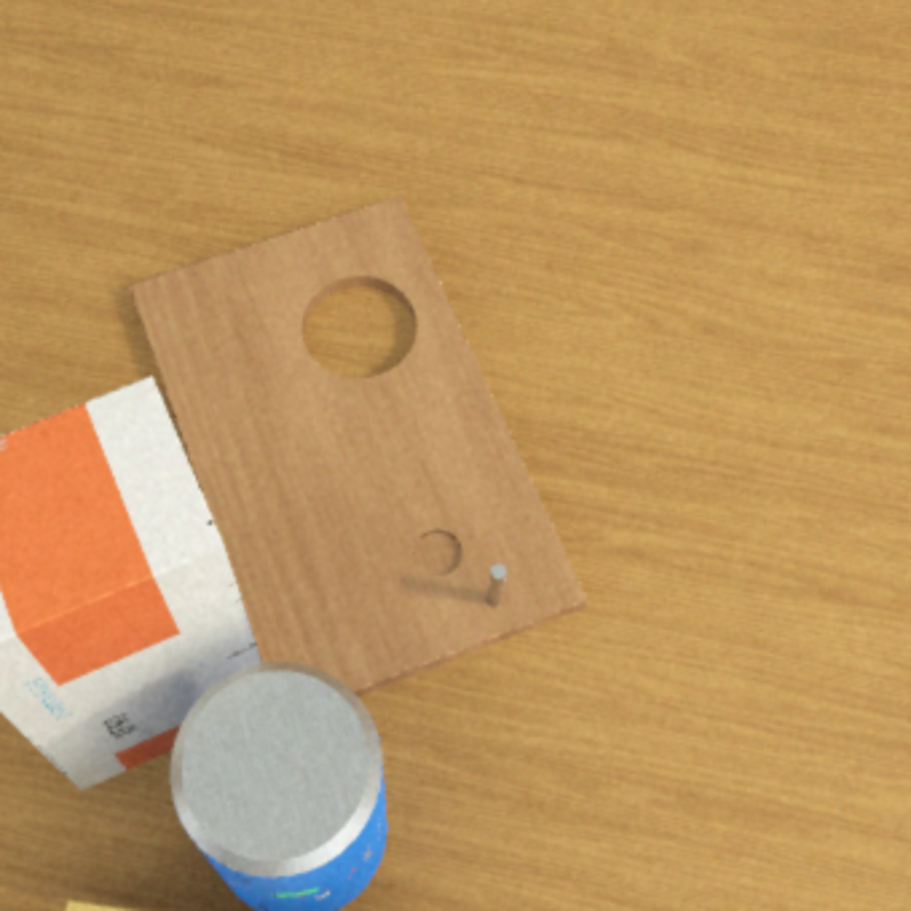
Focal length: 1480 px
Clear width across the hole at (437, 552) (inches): 0.8
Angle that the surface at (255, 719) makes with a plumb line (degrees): 90
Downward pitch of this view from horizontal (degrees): 67
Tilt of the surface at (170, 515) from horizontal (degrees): 0
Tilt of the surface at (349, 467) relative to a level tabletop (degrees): 0
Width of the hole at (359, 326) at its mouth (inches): 2.0
